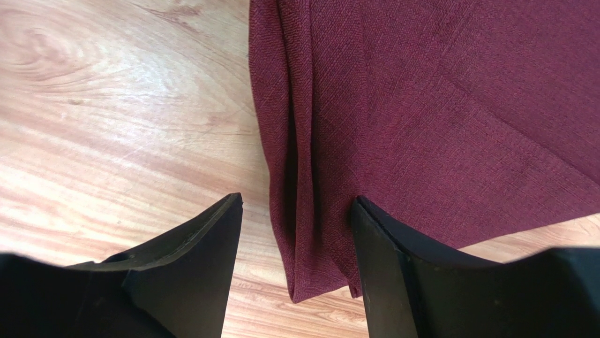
The soft dark red cloth napkin @ (425,97) on the left side of the tool? Write 1 for yes and 0 for no.
0
Determine the axial distance between the fingertips and the soft dark red cloth napkin @ (425,97). Use cm. A rough figure will do.
Estimated 6 cm.
